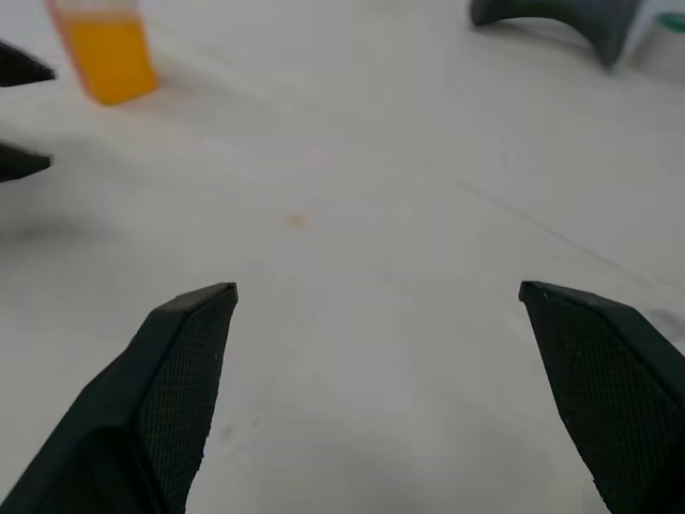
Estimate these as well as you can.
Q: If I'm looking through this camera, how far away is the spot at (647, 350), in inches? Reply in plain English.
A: The spot at (647, 350) has a depth from the camera of 2.6in.
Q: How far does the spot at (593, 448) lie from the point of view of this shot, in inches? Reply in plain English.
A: From the lens, the spot at (593, 448) is about 2.9in away.
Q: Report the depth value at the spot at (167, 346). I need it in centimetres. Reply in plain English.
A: From the lens, the spot at (167, 346) is about 6.7cm away.
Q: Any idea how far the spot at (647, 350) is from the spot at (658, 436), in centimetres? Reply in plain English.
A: The straight-line distance between the spot at (647, 350) and the spot at (658, 436) is 1.3cm.
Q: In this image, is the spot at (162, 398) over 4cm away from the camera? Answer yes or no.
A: yes
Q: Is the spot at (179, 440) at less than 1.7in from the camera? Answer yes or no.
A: no
